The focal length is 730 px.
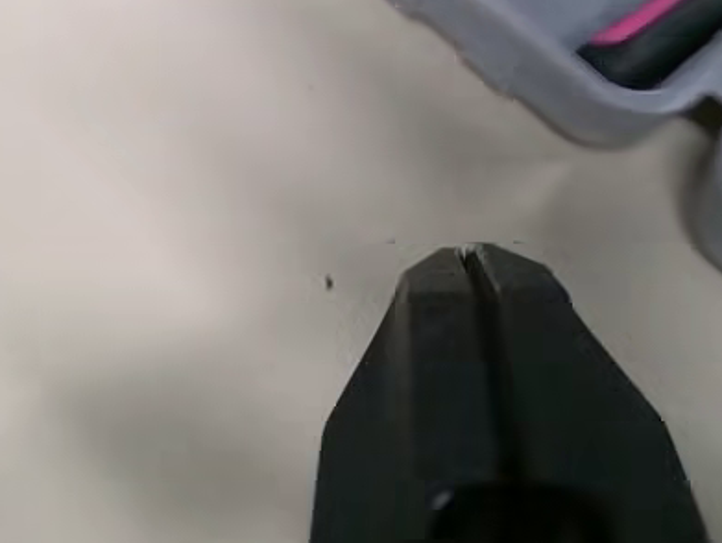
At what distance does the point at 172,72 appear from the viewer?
0.448 ft

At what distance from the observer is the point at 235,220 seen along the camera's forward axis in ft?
0.418

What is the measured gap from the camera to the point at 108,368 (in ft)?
0.386

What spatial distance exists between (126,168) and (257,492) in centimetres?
6.0

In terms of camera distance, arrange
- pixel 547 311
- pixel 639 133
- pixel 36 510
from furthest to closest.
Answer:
pixel 639 133 > pixel 36 510 > pixel 547 311

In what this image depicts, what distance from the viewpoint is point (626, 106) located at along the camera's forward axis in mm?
123

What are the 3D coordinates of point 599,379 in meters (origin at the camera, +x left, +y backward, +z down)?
(-0.022, -0.068, 0.010)

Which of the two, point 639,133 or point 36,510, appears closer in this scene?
point 36,510

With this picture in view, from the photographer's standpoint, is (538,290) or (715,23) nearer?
(538,290)

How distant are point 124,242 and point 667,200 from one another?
0.097m

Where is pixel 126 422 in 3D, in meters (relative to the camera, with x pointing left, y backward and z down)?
(0.036, -0.115, 0.023)

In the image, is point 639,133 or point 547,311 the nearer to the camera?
point 547,311

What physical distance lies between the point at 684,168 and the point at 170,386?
0.328 ft

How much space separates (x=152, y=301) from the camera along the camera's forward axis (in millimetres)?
122

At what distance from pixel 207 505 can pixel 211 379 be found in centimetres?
1.9

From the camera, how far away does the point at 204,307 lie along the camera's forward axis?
0.401 feet

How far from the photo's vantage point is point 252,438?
0.378 feet

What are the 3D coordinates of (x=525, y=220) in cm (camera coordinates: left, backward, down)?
(-2.9, -12.8, -0.9)

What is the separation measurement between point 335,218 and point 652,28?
68mm

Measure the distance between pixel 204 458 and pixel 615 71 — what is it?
0.312 feet

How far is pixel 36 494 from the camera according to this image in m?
0.111

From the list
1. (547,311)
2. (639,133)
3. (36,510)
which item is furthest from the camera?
(639,133)

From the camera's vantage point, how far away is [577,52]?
0.426ft
